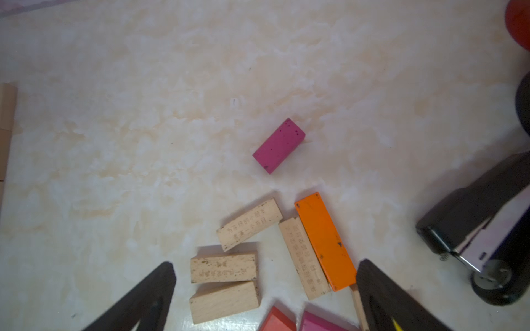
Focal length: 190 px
- When the plain block at [234, 267] is pulled away from the orange block at [324, 238], which side of the plain block at [234, 267] goes first, right or left?
- left
- Assuming the lens faces north, is the plain block at [234, 267] east or west of the orange block at [324, 238]?
- west
- When a scanner sweeps this picture from top to bottom, does it reach the magenta block at [288, 136] earlier than the orange block at [324, 238]?
- yes
